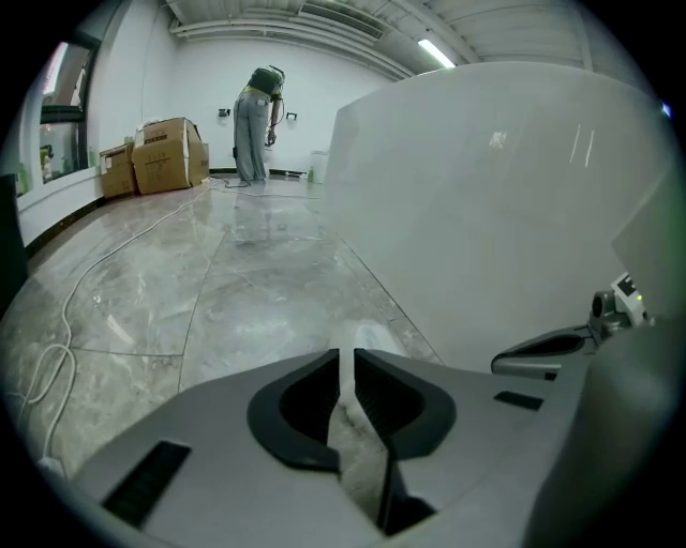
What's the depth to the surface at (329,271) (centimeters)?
45.4 cm
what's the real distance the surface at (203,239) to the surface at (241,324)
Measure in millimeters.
417 mm
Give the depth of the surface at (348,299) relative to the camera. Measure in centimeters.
37.9 cm
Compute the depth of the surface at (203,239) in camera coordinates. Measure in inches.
17.8 in
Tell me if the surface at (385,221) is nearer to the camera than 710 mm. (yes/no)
yes
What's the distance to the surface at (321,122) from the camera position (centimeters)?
217.8 cm
